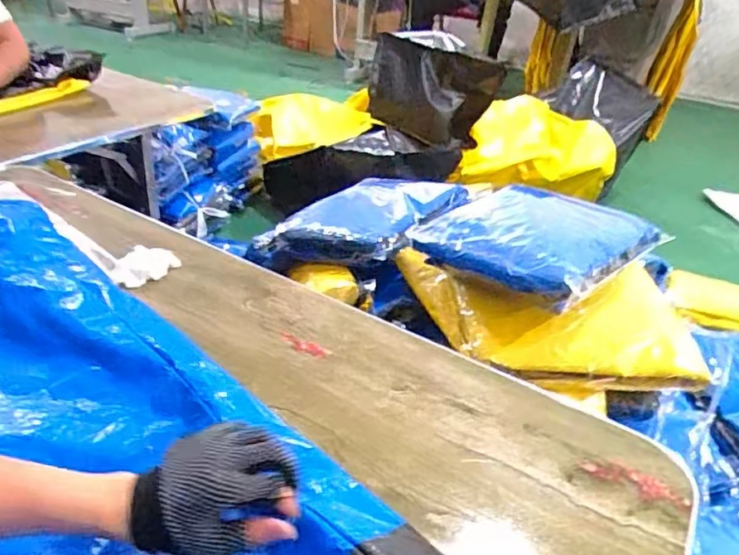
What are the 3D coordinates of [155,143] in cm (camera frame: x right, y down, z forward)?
(-60.9, -37.9, 157.6)

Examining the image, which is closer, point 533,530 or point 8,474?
point 8,474

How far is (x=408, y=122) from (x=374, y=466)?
6.760ft

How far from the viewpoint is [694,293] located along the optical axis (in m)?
1.68

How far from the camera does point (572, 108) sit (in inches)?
94.83

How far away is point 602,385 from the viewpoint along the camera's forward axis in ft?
2.61

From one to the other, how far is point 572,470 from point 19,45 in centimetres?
164.6

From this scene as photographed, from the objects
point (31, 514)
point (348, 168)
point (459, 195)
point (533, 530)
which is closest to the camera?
point (31, 514)

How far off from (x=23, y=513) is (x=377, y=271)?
68.8cm

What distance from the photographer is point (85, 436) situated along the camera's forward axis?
506 mm

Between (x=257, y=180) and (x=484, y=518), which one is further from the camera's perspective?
(x=257, y=180)

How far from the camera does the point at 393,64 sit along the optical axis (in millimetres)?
2287

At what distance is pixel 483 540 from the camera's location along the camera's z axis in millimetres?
485

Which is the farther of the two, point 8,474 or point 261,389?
point 261,389

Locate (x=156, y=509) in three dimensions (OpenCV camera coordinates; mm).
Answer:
(-165, 181, 421)

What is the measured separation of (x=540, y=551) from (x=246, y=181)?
1735 mm

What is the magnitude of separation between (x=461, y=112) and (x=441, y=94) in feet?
0.38

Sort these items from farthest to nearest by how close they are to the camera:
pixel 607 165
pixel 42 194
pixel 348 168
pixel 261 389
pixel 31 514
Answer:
pixel 607 165, pixel 348 168, pixel 42 194, pixel 261 389, pixel 31 514

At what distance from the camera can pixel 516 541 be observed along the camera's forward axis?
489 mm

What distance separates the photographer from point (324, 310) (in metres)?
0.76

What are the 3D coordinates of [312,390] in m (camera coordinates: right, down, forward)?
(-0.064, 0.126, 0.621)

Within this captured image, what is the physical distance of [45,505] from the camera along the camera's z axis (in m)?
0.39
